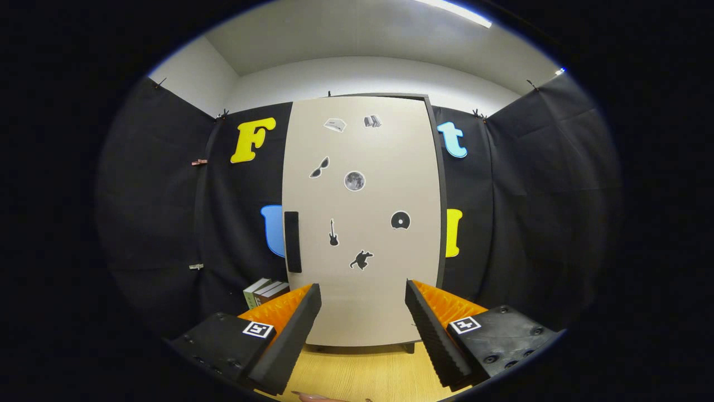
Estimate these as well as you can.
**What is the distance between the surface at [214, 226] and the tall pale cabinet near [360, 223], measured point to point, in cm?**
96.2 cm.

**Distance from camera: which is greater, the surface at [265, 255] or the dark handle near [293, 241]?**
The surface at [265, 255].

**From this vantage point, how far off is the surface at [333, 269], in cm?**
42.0 cm.

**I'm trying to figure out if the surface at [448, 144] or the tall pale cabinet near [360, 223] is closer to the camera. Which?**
The tall pale cabinet near [360, 223].

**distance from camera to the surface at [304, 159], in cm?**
43.1 cm.

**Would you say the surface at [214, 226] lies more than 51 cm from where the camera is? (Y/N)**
Y.

